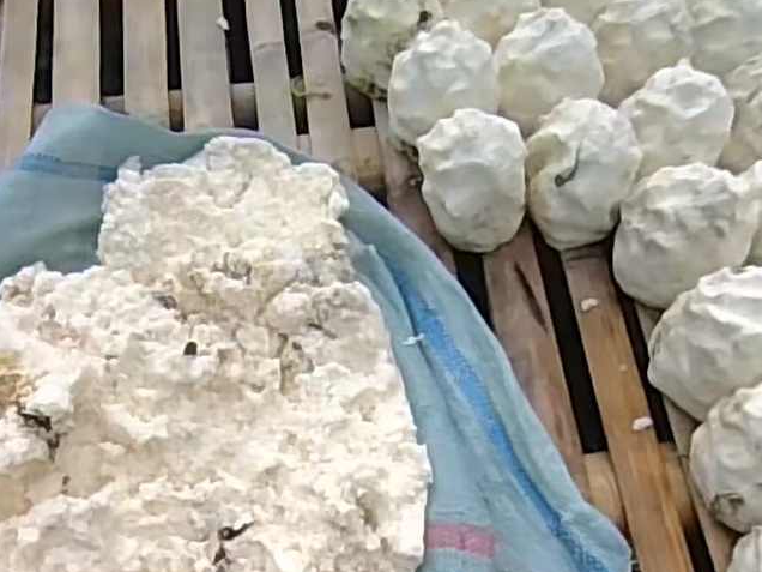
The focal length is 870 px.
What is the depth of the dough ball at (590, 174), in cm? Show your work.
Opposite edges: (583, 98), (583, 247)
Actual size ≈ 12.0 cm
Size in the image = 247 - 98 = 149 px
Depth = focal length * actual size / size in the image = 870 * 12.0 / 149 = 70.1 cm
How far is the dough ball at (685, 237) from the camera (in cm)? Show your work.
Opposite edges: (614, 236), (754, 236)
Actual size ≈ 10.9 cm
Size in the image = 754 - 614 = 140 px
Depth = focal length * actual size / size in the image = 870 * 10.9 / 140 = 67.7 cm
